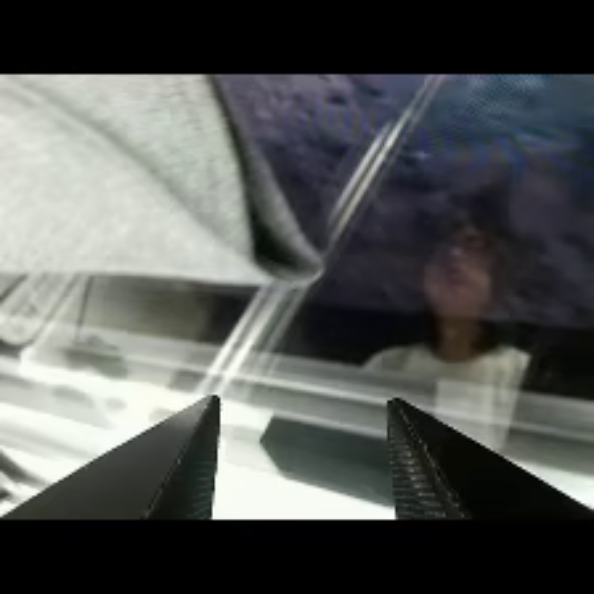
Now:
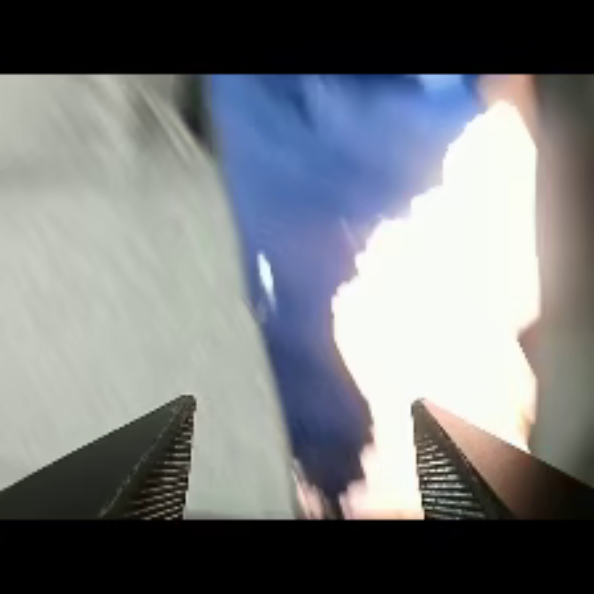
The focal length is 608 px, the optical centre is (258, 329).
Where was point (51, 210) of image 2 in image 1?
out of view
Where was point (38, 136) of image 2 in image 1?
out of view
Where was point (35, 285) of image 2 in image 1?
out of view
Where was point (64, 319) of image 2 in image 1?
out of view
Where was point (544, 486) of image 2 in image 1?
on the gripper
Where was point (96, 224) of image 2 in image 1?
out of view
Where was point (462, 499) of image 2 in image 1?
on the gripper
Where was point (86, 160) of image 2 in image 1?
out of view
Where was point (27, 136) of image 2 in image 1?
out of view
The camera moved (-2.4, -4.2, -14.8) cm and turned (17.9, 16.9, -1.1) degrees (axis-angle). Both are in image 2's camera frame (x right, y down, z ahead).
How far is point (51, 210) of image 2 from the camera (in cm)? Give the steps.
Same point in image 1: out of view, so can't triangulate
Depth ≈ 27.7 cm
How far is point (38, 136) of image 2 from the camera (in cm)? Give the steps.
Same point in image 1: out of view, so can't triangulate
Depth ≈ 26.0 cm
